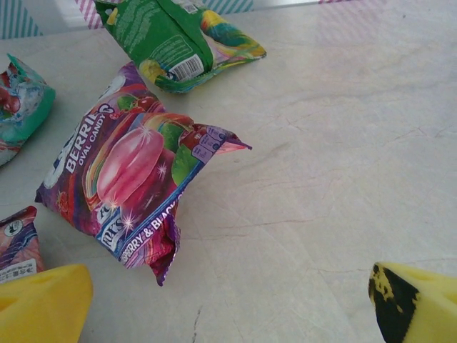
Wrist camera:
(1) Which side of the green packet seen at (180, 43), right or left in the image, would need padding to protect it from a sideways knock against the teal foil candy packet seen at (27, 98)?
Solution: left
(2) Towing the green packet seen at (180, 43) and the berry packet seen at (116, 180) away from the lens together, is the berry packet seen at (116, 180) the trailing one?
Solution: yes
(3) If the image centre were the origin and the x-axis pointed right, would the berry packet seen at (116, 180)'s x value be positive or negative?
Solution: negative
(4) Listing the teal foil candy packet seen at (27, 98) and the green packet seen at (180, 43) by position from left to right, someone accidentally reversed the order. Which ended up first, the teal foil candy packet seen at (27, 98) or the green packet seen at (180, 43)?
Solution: the green packet
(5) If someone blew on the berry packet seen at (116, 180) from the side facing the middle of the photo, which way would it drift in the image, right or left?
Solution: left
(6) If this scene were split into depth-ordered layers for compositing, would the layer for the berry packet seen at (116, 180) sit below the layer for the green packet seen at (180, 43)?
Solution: no
